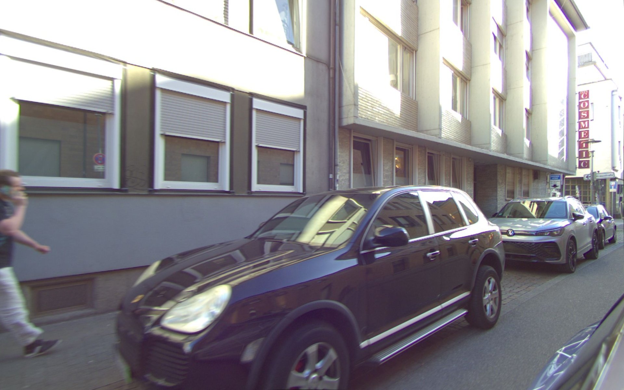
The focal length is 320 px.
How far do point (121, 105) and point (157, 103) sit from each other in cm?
48

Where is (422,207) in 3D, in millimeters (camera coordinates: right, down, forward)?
(1212, 166, 3420)

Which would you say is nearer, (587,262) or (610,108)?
(587,262)

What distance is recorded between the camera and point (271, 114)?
19.6 ft

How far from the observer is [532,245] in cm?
679

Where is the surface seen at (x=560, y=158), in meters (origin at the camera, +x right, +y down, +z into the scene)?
(14.60, -1.85, 18.65)

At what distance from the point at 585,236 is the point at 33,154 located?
17.7 m

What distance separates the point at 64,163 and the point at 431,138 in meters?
8.11

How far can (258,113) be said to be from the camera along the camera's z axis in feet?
18.9

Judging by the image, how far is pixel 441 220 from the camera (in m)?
3.48

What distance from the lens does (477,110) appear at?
38.5ft

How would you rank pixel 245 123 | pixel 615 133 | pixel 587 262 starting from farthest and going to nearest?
pixel 615 133 > pixel 587 262 > pixel 245 123

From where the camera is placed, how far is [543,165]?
1576cm

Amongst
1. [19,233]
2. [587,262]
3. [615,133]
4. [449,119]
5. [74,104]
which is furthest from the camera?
[615,133]

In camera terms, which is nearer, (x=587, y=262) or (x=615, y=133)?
(x=587, y=262)

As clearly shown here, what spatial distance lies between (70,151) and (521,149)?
51.3 ft

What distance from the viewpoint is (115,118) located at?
14.2ft

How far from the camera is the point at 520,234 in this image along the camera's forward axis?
698cm

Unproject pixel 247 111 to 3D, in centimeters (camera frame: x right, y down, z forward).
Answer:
(-105, -133, 561)

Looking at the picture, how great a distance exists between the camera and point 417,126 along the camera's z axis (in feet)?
31.0

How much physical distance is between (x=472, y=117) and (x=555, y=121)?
10049 mm

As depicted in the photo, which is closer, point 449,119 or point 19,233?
point 19,233

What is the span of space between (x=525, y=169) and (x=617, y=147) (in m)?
20.0
